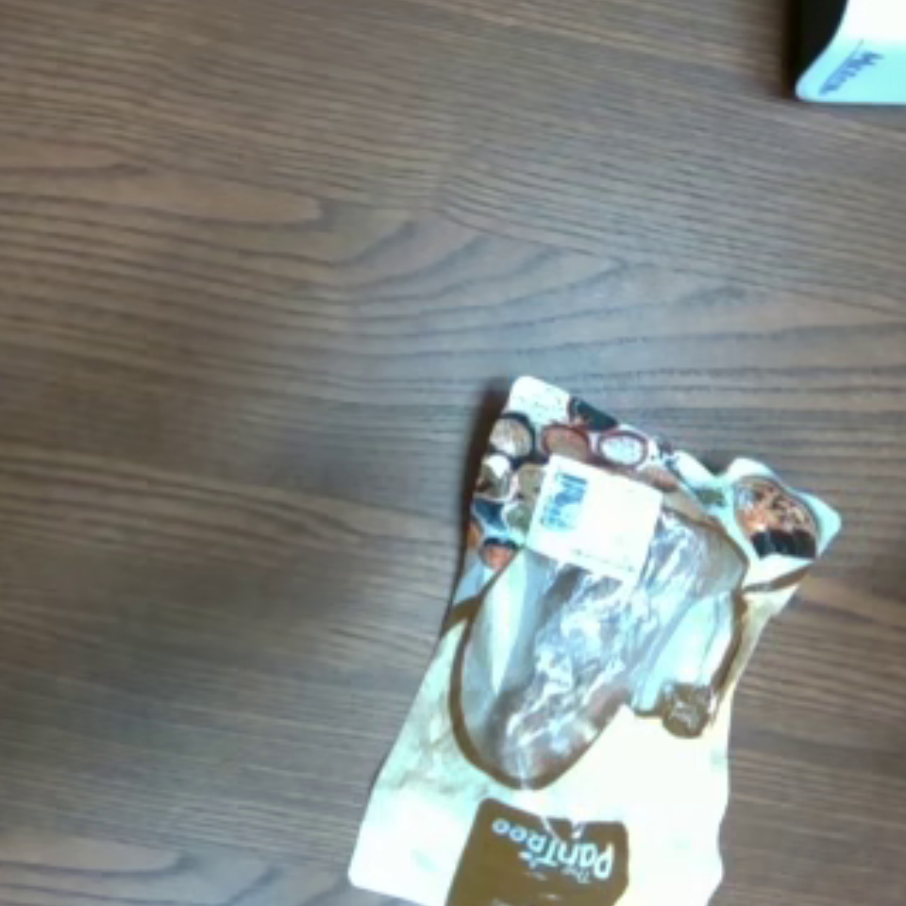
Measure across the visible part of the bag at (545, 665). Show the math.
Physical size ~ 13.2 cm
Endpoints: (444, 631), (729, 727)
Apparent size = sqrt((729 - 444)**2 + (727 - 631)**2) = 301 px
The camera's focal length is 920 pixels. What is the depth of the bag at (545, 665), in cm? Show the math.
Depth = focal length * physical size / apparent size = 920 * 13.2 / 301 = 40.3 cm
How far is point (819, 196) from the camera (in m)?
0.403
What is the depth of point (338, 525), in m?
0.392
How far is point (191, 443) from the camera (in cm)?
38.6
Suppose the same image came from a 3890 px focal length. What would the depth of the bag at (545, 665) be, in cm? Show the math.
Depth = focal length * physical size / apparent size = 3890 * 13.2 / 301 = 170.6 cm
